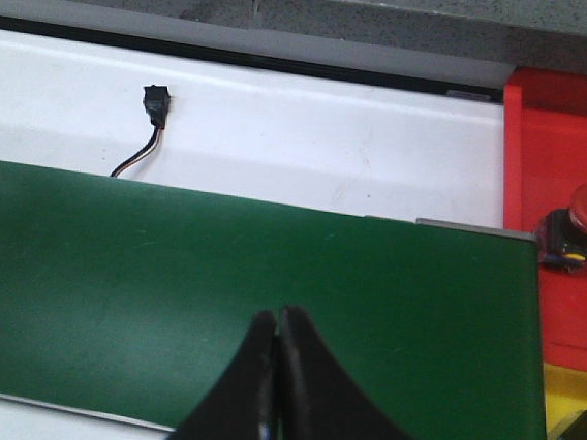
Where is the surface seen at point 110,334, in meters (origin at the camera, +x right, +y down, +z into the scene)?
(-0.108, 0.067, 0.299)

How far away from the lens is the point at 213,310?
1.008 feet

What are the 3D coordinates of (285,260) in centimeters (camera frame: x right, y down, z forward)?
(-0.5, 2.6, 32.1)

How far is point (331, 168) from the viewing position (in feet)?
1.413

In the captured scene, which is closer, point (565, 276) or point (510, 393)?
point (510, 393)

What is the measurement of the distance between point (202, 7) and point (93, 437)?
332 millimetres

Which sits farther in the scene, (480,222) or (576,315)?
(480,222)

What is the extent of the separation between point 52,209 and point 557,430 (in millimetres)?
355

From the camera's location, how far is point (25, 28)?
0.495 m

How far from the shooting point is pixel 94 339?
29.8 centimetres

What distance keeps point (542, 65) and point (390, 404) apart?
0.959 feet

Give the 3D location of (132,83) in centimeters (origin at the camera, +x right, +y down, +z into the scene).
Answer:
(-15.0, -12.7, 46.9)

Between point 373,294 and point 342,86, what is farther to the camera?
point 342,86

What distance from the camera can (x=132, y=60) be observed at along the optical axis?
481mm

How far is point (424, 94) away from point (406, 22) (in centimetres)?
8.9

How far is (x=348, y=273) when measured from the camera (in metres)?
0.318

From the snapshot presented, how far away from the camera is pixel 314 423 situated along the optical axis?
0.070m

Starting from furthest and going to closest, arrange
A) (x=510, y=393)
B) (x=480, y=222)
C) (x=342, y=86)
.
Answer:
(x=342, y=86), (x=480, y=222), (x=510, y=393)

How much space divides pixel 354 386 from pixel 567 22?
0.394 m

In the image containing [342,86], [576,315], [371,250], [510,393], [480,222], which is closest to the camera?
[510,393]

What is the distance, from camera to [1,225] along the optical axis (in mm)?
328

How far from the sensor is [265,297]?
311mm

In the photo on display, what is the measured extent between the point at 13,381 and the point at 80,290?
60 millimetres
